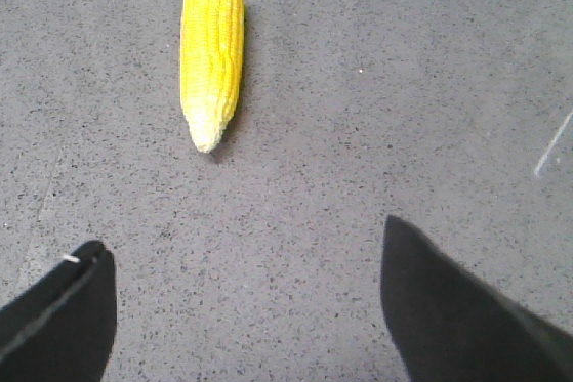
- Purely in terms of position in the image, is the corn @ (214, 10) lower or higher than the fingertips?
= higher
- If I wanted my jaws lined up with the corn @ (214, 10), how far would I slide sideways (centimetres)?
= 2.6 left
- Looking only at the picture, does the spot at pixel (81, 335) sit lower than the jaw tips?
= yes
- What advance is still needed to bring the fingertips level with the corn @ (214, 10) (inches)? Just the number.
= 11.9
